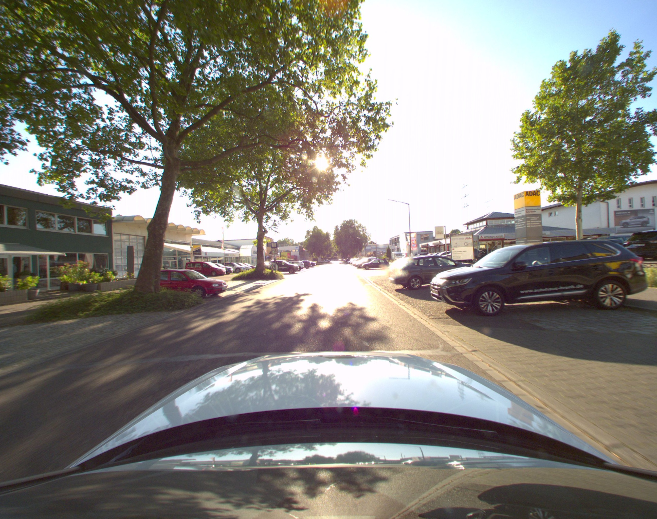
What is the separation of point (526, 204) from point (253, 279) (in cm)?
2284

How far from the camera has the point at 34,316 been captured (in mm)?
7814

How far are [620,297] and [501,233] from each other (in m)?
33.7

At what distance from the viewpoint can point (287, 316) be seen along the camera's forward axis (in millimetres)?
6825

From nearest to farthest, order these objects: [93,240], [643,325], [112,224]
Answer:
[643,325], [93,240], [112,224]

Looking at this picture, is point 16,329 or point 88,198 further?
point 88,198

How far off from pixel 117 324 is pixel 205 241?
2236 inches

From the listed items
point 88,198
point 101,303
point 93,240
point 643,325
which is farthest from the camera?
point 93,240

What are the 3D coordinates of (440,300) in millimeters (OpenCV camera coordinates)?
(2823, 1114, 6462)

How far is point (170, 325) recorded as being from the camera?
664 cm

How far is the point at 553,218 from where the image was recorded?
1564 inches

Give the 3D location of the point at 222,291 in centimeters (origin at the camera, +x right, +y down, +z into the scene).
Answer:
(-567, 167, 1261)

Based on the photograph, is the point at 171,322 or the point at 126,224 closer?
the point at 171,322

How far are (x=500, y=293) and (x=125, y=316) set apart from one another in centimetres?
1077

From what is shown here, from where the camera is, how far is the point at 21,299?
11525mm

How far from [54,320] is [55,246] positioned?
48.0ft

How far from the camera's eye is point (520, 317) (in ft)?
18.4

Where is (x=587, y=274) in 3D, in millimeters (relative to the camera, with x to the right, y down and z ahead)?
(5934, 385, 5723)

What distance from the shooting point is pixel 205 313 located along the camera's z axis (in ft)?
27.1

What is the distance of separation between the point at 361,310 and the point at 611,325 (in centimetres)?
521

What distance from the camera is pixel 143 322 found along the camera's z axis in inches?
286

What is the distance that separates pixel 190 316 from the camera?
7.79m

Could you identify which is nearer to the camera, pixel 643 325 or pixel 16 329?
pixel 643 325
